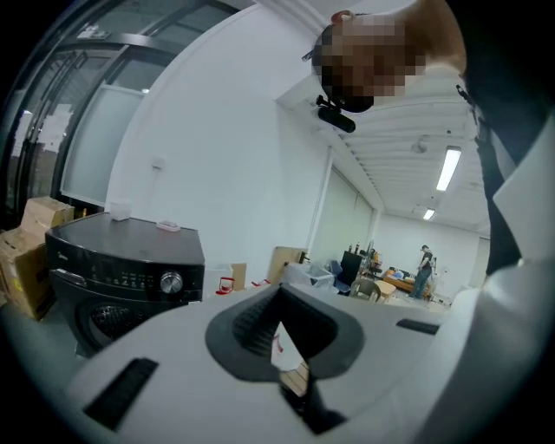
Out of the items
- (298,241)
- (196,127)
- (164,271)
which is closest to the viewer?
(164,271)

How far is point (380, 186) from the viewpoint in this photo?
2835mm

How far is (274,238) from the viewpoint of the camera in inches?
57.72

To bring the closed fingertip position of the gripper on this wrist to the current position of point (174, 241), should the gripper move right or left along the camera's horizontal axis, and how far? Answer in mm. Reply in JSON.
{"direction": "left", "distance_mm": 424}

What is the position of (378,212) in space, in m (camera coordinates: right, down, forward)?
(3.600, -0.286, 4.082)

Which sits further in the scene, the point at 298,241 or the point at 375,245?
the point at 375,245

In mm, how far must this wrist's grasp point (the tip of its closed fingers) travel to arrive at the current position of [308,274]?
1795

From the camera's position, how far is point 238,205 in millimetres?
1157

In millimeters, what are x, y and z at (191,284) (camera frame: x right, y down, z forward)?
(-265, 192, 331)

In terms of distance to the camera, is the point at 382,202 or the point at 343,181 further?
the point at 382,202

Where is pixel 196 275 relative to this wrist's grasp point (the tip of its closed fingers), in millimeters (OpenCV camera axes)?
(-257, 112, 231)

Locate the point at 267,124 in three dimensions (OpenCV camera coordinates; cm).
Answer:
(-11.6, -97.8, 115.1)

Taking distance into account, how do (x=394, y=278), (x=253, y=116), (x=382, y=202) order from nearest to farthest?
1. (x=253, y=116)
2. (x=394, y=278)
3. (x=382, y=202)

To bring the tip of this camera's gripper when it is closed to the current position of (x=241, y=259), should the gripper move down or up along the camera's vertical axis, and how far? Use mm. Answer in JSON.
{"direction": "down", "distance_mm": 339}

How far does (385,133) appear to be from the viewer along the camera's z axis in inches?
50.07

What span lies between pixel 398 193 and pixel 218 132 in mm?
4124

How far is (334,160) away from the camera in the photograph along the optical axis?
207.5 centimetres

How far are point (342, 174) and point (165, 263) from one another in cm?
282.1

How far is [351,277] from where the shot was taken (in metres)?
2.124

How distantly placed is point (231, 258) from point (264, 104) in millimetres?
1595

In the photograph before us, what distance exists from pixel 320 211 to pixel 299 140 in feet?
3.272

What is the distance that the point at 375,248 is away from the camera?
13.872ft

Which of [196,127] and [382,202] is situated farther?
[382,202]

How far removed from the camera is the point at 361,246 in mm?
3888

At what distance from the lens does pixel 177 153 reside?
775mm

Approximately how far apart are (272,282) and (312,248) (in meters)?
0.964

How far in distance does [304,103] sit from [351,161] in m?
1.400
